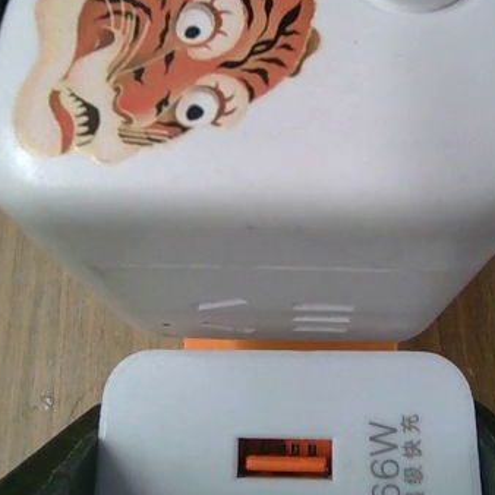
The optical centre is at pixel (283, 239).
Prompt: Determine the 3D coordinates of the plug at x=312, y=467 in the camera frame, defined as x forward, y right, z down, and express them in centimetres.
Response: (7.4, 0.4, 3.0)

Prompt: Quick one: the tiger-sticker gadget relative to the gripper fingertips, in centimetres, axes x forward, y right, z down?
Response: (-3.8, -0.9, -5.7)

